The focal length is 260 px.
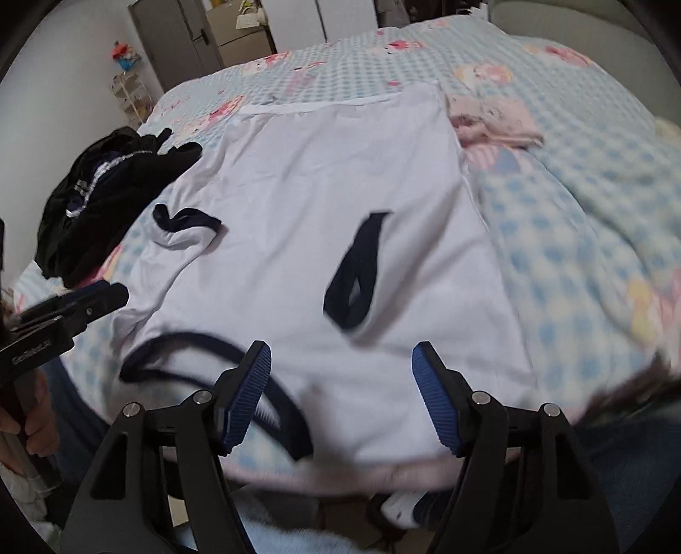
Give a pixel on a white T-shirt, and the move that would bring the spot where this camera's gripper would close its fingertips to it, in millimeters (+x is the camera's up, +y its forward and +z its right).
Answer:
[315, 200], offset (107, 99, -23)

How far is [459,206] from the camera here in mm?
162

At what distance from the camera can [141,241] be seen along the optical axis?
10.52 inches

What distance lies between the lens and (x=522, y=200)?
175 mm

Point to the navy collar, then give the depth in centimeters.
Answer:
(204, 358), 16.5 centimeters

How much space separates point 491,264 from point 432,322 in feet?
0.169

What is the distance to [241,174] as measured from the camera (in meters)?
0.294

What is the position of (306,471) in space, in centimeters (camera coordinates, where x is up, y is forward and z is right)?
(-11.2, 12.1, -1.9)

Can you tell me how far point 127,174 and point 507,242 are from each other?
0.506 meters

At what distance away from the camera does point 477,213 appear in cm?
15.5

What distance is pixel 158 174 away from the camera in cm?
32.2

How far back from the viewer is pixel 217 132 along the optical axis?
41.9 cm

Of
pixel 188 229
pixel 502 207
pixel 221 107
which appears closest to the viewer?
pixel 502 207

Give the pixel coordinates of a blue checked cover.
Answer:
(574, 212)

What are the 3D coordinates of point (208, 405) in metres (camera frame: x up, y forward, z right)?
(-0.041, 0.070, -0.043)

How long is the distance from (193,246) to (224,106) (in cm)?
61.2

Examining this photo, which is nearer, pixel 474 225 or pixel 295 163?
pixel 474 225

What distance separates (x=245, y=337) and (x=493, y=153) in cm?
30.8

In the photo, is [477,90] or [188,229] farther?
[477,90]

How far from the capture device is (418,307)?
0.493 feet
